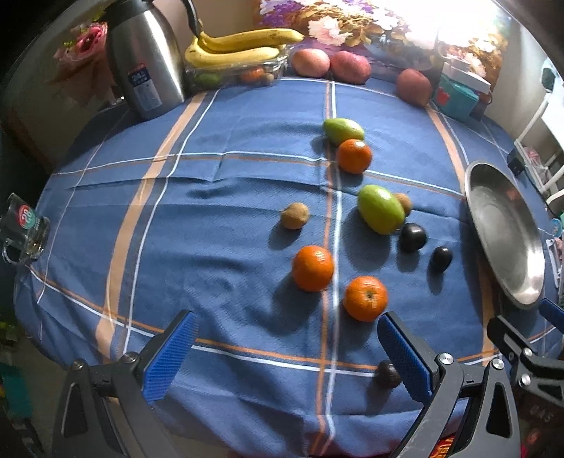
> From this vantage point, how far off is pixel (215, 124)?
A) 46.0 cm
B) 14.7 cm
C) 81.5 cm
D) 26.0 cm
D
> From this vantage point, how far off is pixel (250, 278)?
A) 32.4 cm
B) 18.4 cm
B
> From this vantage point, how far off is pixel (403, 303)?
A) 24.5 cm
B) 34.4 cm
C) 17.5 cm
C
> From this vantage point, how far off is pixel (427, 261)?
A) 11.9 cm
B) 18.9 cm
B
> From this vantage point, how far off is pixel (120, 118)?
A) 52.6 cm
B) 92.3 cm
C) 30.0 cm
C
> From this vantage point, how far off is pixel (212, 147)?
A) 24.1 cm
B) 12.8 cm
A
